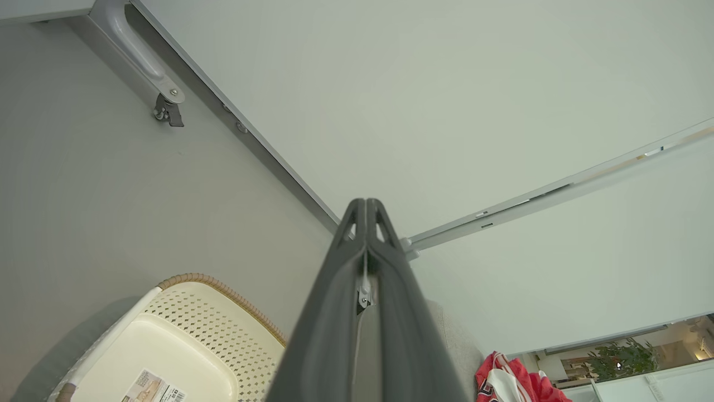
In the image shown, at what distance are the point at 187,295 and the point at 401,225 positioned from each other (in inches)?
24.84

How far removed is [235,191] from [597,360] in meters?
5.61

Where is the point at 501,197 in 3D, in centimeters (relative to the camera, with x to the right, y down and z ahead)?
(42.2, 1.3, 79.9)

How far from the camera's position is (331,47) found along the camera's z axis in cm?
58.7

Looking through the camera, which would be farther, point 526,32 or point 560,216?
point 560,216

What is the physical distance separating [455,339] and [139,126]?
2.660 ft

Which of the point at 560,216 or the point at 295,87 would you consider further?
the point at 560,216

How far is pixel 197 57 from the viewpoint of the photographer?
0.62 meters

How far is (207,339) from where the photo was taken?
1.526 feet

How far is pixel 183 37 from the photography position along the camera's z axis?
595 mm

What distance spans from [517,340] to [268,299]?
1.24m

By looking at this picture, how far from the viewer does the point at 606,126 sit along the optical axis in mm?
638

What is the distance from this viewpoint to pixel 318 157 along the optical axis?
29.88 inches

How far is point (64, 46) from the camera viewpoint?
1.542 feet

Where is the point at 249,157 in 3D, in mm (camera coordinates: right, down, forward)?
(-308, -102, 778)

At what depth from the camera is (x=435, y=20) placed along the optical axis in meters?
0.54

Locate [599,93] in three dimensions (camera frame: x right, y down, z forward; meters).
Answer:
(0.543, -0.225, 0.593)

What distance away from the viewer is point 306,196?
0.94 metres

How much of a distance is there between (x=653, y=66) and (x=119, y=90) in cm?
111.2

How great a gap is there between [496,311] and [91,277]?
1.30 m

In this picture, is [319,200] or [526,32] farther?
[319,200]
